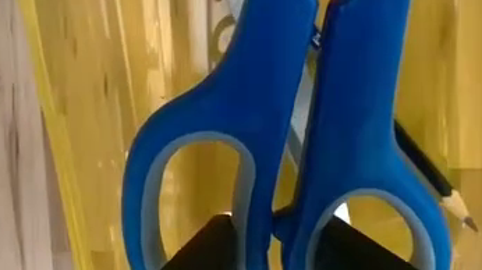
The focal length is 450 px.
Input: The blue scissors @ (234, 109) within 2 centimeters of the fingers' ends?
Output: no
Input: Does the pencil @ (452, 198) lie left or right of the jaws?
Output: right
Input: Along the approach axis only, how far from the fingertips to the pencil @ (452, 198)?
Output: ~3.2 centimeters
